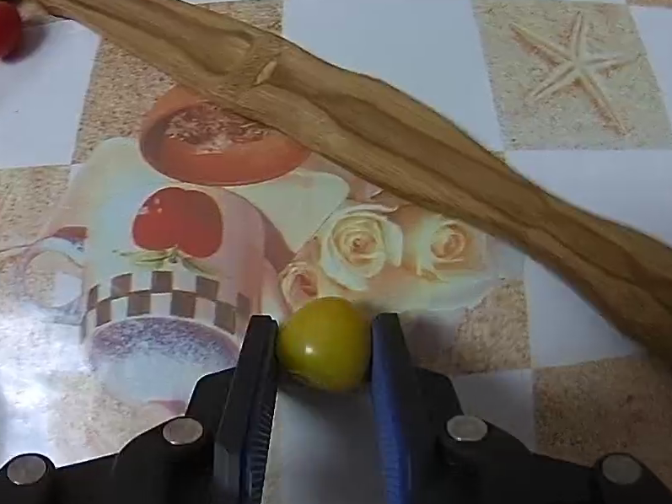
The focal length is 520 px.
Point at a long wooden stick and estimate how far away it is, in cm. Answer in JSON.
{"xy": [417, 152], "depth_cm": 13.6}
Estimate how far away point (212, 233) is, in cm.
14.0
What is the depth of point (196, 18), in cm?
15.8
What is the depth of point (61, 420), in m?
0.12
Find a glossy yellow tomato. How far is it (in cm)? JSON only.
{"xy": [324, 344], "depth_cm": 11.0}
